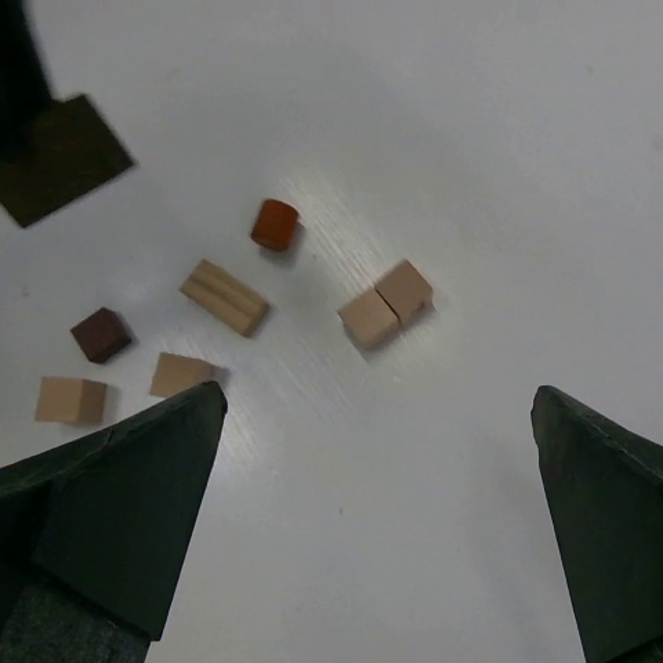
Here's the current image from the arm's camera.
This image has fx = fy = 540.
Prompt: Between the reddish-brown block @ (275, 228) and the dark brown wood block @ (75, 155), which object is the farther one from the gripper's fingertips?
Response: The reddish-brown block

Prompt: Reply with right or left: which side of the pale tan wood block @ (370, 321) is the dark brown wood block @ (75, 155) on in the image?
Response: Left

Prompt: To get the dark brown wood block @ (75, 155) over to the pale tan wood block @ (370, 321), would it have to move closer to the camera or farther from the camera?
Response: Farther

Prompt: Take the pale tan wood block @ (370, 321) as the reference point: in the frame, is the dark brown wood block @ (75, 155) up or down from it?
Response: Up

